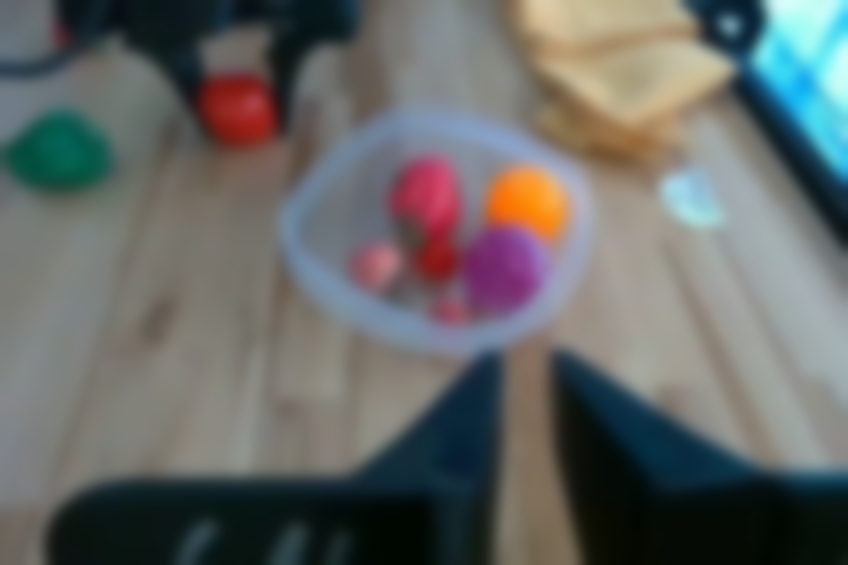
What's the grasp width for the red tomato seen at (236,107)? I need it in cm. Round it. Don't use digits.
five centimetres
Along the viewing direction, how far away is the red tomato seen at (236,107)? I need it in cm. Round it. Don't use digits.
thirty-seven centimetres
